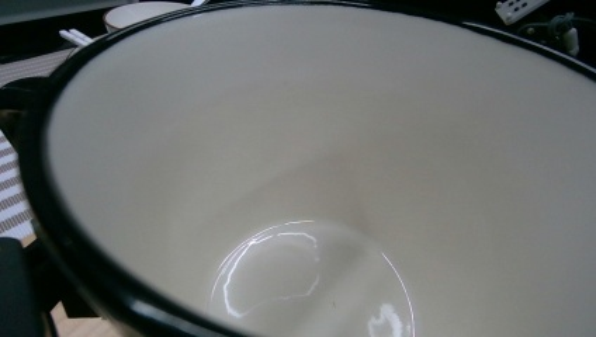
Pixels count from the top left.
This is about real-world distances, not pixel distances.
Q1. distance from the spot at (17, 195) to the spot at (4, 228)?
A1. They're about 1.2 inches apart.

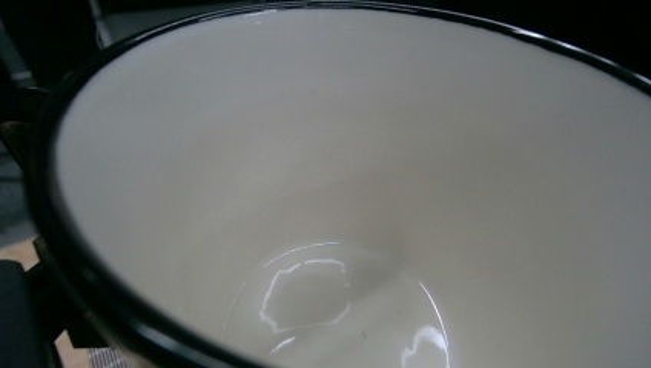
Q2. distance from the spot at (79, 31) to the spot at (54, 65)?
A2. They're about 8.7 inches apart.

